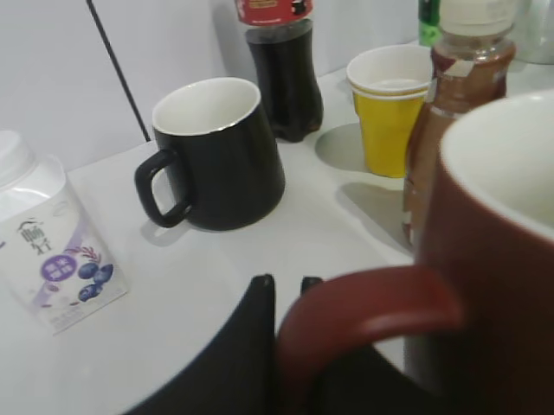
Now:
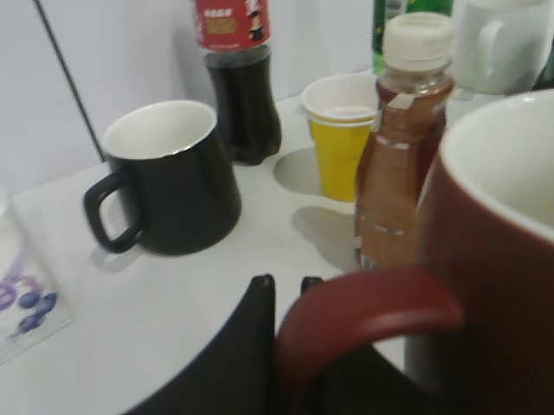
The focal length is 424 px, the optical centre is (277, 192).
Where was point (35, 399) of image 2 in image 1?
[96, 363]
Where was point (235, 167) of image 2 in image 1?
[278, 143]
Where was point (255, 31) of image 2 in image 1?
[298, 4]
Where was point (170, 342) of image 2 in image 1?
[220, 313]
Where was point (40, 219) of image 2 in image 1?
[92, 195]
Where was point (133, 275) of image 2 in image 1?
[182, 249]
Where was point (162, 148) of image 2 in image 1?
[208, 124]
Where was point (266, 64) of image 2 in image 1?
[308, 38]
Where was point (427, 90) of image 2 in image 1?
[487, 56]
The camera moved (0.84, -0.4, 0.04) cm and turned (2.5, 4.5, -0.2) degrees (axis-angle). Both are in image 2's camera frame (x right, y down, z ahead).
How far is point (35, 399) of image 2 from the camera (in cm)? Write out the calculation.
Same point in image 1: (96, 363)
Lens distortion: small
Without the rotation = (96, 363) rotated by (-2.5, -4.5, 0.2) degrees = (50, 391)
Shift in x = 50 - 35 = 15 px
Pixels from centre = 50 - 277 = -227 px
Depth = (focal length * move right - pixels from centre * move ahead) / shift = (424 * 0.84 - (-227) * 0.04) / 15 = (356.16 - (-9.08)) / 15 = 365.24 / 15 = 24.3 cm
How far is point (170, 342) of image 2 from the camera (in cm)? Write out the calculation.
Same point in image 1: (220, 313)
Lens distortion: small
Without the rotation = (220, 313) rotated by (-2.5, -4.5, 0.2) degrees = (184, 335)
Shift in x = 184 - 170 = 14 px
Pixels from centre = 184 - 277 = -93 px
Depth = (focal length * move right - pixels from centre * move ahead) / shift = (424 * 0.84 - (-93) * 0.04) / 14 = (356.16 - (-3.72)) / 14 = 359.88 / 14 = 25.7 cm
